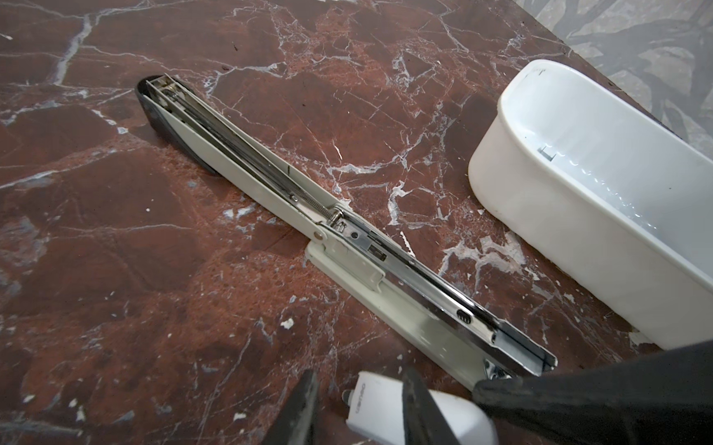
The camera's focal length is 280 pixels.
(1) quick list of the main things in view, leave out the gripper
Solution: opened stapler, white tray, white rounded object, reddish-brown marbled surface
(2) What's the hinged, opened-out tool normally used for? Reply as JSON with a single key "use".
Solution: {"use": "fastening sheets of paper together"}
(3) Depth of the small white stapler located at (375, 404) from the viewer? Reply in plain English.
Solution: From where the picture was taken, the small white stapler located at (375, 404) is about 113 mm away.
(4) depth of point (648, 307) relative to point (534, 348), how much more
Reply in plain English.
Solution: Measured from the camera, point (648, 307) sits behind point (534, 348) by 41 mm.
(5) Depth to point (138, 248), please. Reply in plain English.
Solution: Seen from the camera, point (138, 248) lies at a depth of 149 mm.
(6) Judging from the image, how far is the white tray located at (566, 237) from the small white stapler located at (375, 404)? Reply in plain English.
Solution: The actual distance between the white tray located at (566, 237) and the small white stapler located at (375, 404) is close to 167 mm.
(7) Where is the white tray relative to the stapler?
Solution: The white tray is to the right of the stapler, on the same marbled surface.
